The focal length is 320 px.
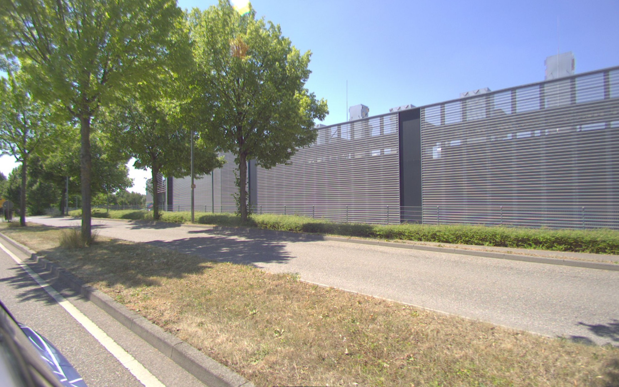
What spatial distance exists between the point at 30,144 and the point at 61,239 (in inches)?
467

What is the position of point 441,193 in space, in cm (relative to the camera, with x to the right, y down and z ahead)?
(845, 9, 1985)

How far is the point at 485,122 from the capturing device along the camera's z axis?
18204 millimetres

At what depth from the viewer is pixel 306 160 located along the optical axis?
2738 cm

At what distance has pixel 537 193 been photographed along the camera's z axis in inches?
651

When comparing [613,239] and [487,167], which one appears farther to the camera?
[487,167]

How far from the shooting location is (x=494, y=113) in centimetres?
1792

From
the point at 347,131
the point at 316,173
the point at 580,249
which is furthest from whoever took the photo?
the point at 316,173

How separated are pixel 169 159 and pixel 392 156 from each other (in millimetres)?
14613

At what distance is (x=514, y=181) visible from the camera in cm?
1720

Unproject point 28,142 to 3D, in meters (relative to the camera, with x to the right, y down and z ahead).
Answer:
(-17.81, -3.13, 20.75)

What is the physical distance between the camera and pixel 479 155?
18.4 m

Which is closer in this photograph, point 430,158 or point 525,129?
point 525,129

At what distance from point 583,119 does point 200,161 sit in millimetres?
20985

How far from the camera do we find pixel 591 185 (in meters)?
15.2

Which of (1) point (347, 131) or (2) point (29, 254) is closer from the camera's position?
(2) point (29, 254)

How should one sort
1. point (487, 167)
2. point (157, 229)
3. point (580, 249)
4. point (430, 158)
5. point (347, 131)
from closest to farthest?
point (580, 249) → point (157, 229) → point (487, 167) → point (430, 158) → point (347, 131)

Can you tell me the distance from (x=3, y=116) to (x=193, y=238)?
1346cm

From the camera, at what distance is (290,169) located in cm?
2872

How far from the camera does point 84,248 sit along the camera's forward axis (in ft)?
27.0

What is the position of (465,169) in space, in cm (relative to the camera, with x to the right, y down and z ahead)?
(942, -133, 1888)

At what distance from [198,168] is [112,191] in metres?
18.6

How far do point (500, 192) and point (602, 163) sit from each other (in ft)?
14.1
